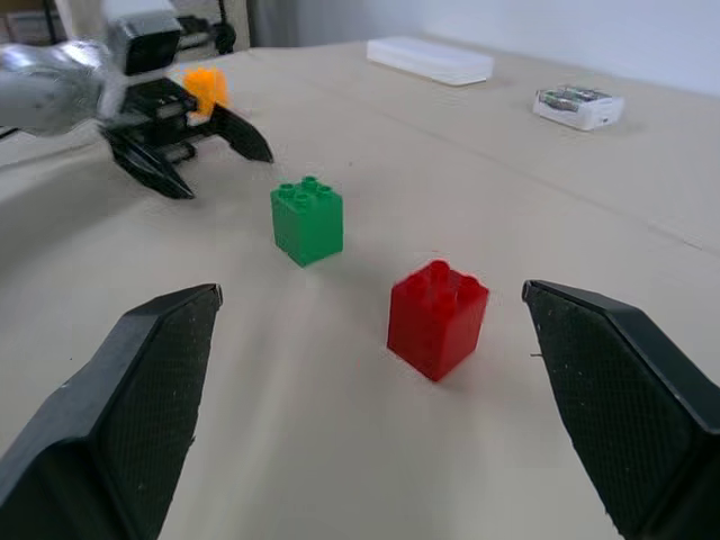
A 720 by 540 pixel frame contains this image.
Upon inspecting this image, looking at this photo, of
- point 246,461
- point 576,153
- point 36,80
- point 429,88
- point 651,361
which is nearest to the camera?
point 651,361

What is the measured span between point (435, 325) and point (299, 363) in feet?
0.216

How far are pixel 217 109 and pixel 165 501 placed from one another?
35.8cm

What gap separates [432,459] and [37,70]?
0.350 m

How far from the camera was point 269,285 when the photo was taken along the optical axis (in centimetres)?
25.0

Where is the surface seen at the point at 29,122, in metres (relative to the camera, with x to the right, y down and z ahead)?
(-0.231, -0.104, 0.316)

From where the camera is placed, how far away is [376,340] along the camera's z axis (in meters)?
0.216

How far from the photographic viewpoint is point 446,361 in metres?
0.191

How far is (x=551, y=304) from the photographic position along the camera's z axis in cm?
9.1

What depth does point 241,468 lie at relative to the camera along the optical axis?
0.534ft

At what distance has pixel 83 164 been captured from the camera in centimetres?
37.1

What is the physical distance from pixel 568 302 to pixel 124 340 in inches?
3.08

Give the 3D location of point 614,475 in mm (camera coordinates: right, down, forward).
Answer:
(42, 33, 70)

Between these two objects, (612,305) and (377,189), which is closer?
(612,305)

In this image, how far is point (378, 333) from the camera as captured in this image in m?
0.220

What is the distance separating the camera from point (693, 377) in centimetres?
6.3

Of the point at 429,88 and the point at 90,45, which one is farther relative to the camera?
the point at 429,88

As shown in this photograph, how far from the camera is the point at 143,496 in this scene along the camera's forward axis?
6.4 centimetres

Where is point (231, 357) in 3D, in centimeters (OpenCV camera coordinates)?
(-5.7, 4.1, 20.6)

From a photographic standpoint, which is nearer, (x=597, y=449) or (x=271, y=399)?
(x=597, y=449)

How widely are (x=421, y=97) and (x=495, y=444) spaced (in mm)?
460

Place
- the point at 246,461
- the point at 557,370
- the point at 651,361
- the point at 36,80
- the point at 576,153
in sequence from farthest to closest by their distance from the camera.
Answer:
the point at 576,153, the point at 36,80, the point at 246,461, the point at 557,370, the point at 651,361

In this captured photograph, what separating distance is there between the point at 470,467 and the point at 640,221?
23.6 centimetres
